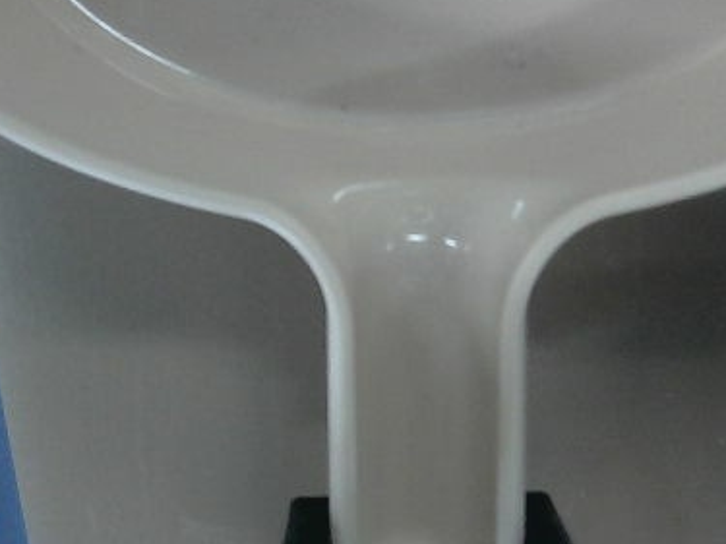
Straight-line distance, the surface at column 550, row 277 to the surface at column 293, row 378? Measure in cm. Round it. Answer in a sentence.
The distance of the surface at column 550, row 277 from the surface at column 293, row 378 is about 6 cm.
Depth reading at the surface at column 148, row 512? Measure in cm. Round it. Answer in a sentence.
Relative to the camera, the surface at column 148, row 512 sits at a depth of 23 cm.
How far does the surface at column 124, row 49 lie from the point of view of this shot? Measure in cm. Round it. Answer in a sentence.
The distance between the lens and the surface at column 124, row 49 is 19 cm.
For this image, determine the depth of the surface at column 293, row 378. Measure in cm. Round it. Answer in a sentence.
By my estimate, the surface at column 293, row 378 is 22 cm from the camera.
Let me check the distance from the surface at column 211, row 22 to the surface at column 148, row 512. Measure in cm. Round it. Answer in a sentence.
Measured in 3D, the distance from the surface at column 211, row 22 to the surface at column 148, row 512 is 12 cm.
